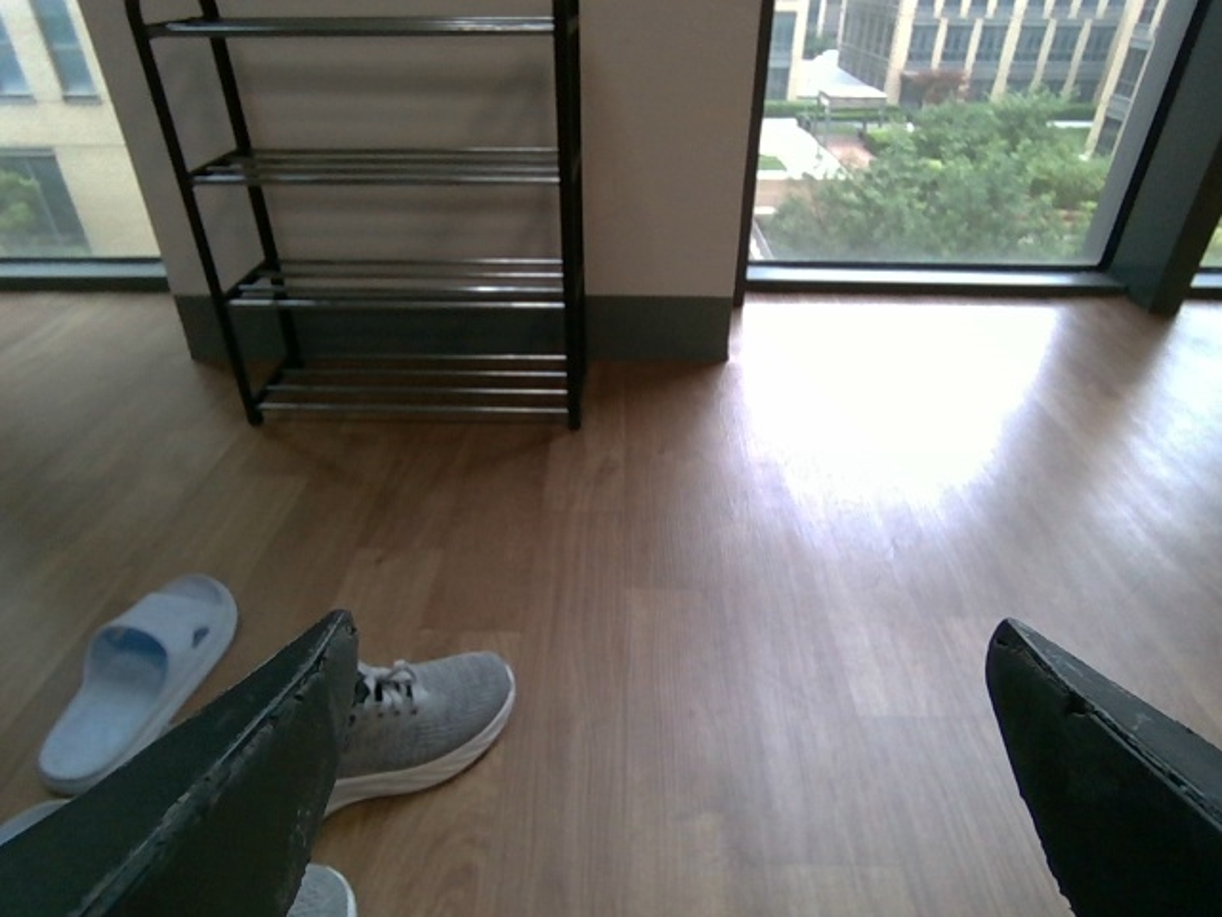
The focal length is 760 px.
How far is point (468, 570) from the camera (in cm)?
83.9
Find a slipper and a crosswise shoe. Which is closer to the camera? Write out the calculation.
Slipper: pixel (149, 658), depth ≈ 69.6 cm
Crosswise shoe: pixel (426, 717), depth ≈ 58.8 cm
Comparison: 58.8 < 69.6
Closer: crosswise shoe
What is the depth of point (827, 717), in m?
0.675
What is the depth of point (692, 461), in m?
1.024
